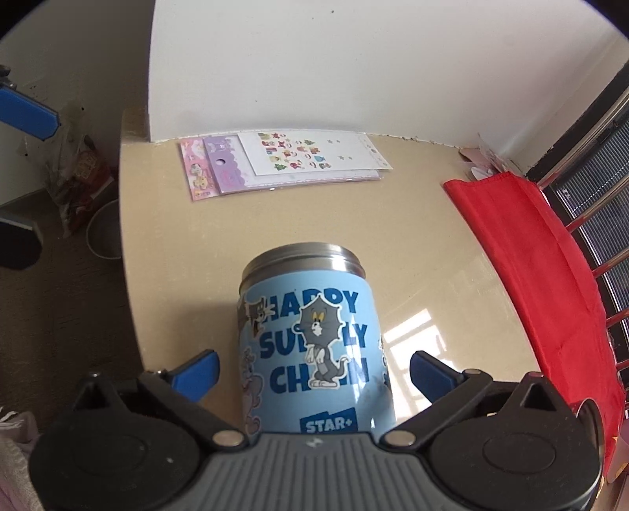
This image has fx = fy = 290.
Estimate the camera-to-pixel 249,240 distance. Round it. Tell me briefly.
The depth is 24cm.
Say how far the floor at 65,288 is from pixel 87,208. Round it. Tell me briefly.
I get 28cm.
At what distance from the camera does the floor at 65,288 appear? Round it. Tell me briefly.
66cm, roughly.
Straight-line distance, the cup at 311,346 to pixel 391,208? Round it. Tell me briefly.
Roughly 24cm in a straight line.
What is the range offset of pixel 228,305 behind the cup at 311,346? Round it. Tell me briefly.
8cm.
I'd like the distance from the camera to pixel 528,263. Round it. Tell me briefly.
It's 37cm away.
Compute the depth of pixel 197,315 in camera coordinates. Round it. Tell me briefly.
Its depth is about 19cm.
